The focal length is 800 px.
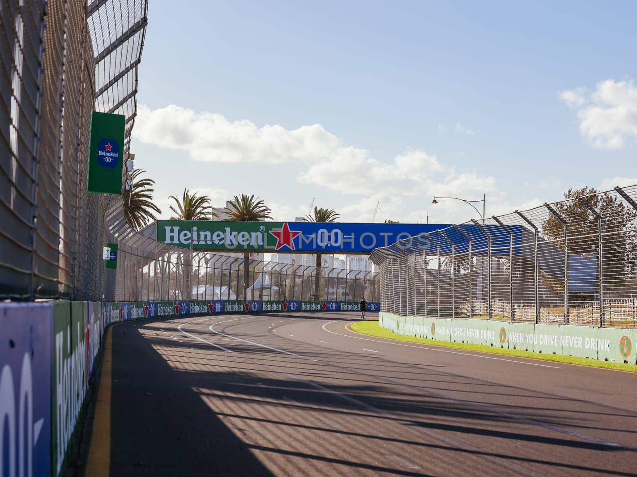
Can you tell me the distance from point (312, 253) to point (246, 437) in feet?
199

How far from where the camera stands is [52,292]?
226 inches

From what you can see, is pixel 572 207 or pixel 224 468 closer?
pixel 224 468

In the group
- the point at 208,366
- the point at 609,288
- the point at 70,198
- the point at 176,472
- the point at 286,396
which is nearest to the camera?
the point at 176,472

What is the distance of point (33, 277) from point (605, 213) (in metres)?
15.6

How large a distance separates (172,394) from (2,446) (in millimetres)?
7474

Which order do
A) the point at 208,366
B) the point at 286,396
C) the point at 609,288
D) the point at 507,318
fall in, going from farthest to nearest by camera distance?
the point at 507,318 → the point at 609,288 → the point at 208,366 → the point at 286,396

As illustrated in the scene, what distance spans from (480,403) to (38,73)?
23.5 ft

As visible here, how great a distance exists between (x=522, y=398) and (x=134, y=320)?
29.4 m

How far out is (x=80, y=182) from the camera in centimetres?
898

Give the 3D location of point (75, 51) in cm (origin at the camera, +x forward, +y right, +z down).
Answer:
(762, -230, -177)

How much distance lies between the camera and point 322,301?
7525 cm

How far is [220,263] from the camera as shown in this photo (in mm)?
59628

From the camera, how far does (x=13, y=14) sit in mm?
3396

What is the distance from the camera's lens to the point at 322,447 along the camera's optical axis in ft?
22.0

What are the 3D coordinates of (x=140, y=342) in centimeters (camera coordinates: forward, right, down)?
(2035, -449, 264)

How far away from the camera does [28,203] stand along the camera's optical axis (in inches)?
166

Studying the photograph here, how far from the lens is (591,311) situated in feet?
60.7

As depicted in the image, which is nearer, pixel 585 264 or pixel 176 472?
pixel 176 472

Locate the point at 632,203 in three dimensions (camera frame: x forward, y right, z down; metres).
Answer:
(16.29, 6.38, -0.72)

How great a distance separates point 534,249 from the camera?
21.1m

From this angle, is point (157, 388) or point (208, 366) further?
point (208, 366)

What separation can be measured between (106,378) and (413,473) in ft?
23.0
